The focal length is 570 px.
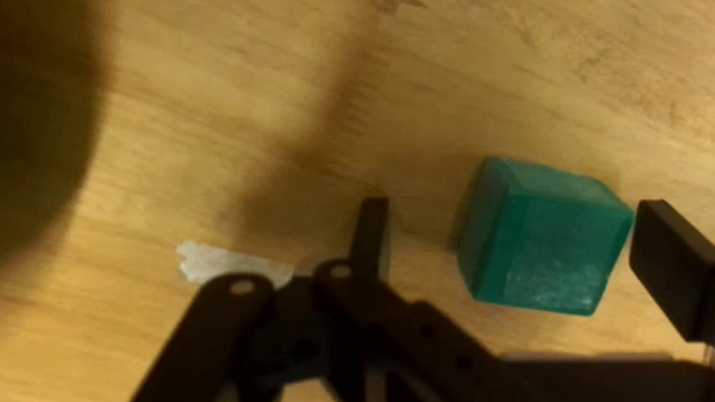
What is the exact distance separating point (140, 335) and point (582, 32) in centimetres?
15.1

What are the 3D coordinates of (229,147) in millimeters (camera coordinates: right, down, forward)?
(-33, -14, 153)

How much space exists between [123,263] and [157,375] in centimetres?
8.1

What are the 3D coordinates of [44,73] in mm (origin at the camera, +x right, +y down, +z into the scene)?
(-74, -31, 144)

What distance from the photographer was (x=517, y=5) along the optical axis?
138 mm

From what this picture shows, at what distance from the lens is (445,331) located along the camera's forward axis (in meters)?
0.092

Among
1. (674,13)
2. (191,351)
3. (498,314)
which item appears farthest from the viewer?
(498,314)

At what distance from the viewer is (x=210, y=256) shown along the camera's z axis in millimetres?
166

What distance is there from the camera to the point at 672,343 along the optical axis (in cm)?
18.7

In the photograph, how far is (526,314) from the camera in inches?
7.05

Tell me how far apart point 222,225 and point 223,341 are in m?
0.067

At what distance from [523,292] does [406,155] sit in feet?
0.158

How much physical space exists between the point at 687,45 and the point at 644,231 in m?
0.052

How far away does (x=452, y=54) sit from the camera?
14.3cm

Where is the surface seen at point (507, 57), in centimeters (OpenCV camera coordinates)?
(3.9, -3.7, 14.4)

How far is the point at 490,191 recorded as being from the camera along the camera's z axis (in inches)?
5.86

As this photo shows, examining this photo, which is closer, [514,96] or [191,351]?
[191,351]

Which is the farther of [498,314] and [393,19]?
[498,314]

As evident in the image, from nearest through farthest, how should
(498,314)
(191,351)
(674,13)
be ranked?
(191,351) → (674,13) → (498,314)

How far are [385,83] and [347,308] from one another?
6.5 cm

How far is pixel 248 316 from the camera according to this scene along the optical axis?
0.345ft

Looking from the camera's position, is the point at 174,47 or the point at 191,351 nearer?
the point at 191,351

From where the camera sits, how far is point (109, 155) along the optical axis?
0.153 meters
